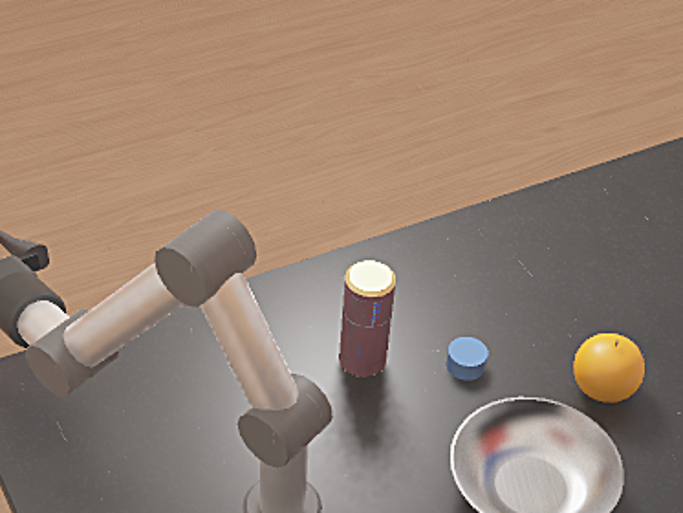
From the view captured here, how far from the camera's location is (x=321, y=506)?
4.083 ft

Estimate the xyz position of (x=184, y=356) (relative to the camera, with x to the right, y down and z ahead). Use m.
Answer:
(-0.174, 0.111, 1.420)

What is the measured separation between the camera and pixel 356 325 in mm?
1353

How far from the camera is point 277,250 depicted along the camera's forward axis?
248.5cm

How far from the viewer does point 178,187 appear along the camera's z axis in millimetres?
2601

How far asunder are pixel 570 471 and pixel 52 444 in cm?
53.9

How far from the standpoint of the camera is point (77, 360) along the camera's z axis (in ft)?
3.905

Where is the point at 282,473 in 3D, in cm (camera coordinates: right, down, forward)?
(-5.4, 19.9, 117.0)

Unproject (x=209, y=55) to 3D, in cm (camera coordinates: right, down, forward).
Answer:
(-29.8, -45.3, 293.5)

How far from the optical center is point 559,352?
1454mm

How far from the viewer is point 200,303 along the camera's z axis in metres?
1.075

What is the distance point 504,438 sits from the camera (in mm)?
1343

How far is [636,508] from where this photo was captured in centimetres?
130.1

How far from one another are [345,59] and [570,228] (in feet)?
4.708
